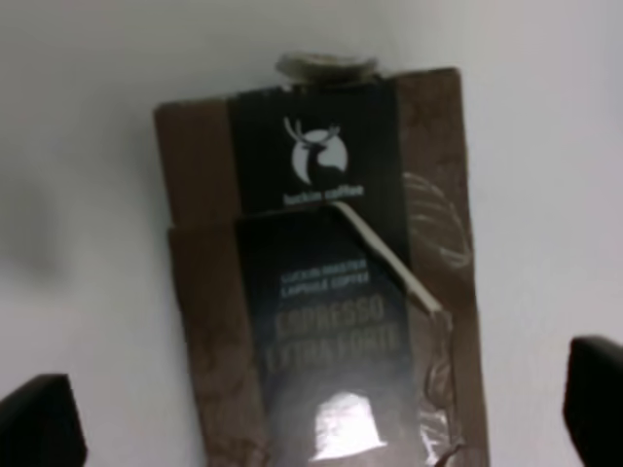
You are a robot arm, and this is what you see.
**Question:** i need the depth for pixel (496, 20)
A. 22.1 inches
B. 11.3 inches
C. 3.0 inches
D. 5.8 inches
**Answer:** D

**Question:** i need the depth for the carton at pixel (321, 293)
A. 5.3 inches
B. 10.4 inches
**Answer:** A

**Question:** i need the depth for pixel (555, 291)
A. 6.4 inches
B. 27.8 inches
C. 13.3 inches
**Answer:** A

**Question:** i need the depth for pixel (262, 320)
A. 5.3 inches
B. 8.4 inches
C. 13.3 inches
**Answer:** A

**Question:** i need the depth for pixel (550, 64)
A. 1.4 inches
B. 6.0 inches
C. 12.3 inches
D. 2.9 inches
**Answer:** B

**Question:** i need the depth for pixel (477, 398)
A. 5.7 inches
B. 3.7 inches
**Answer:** A

